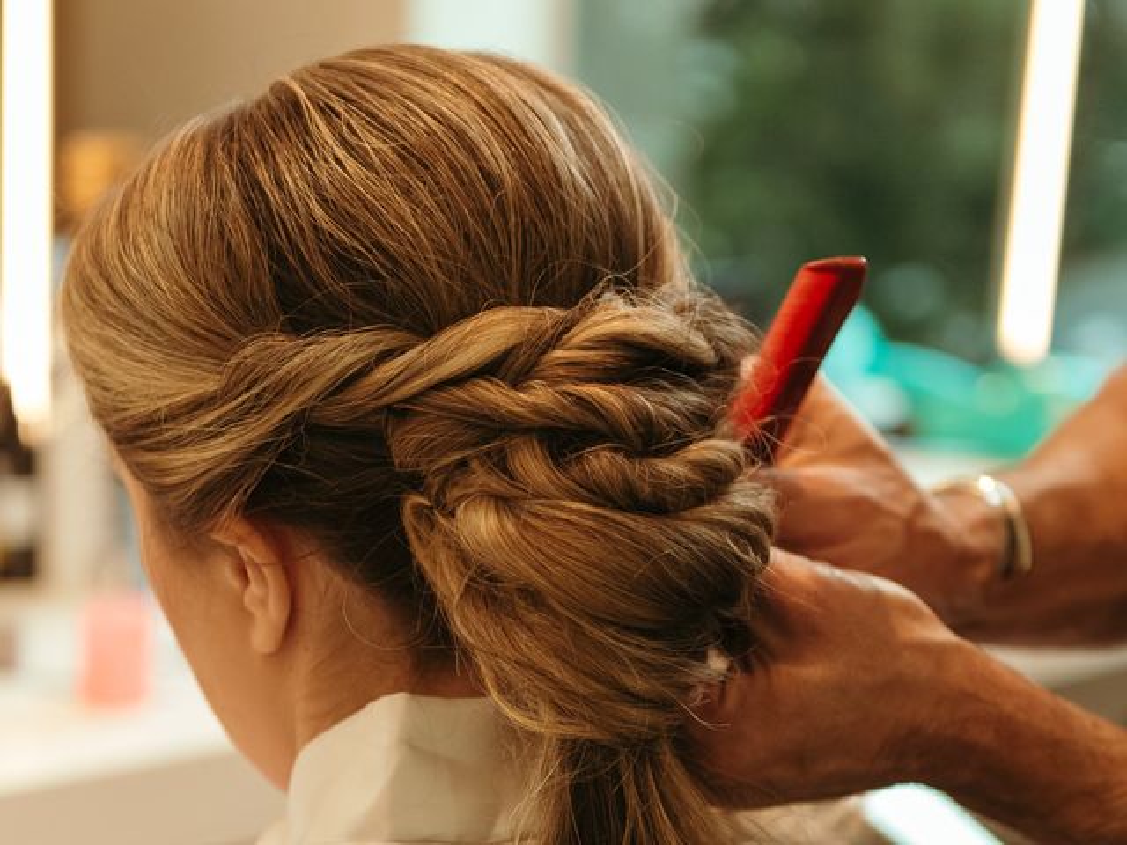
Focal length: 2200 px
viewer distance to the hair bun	1.00 metres
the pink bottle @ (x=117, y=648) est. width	0.06 metres
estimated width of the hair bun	0.17 metres
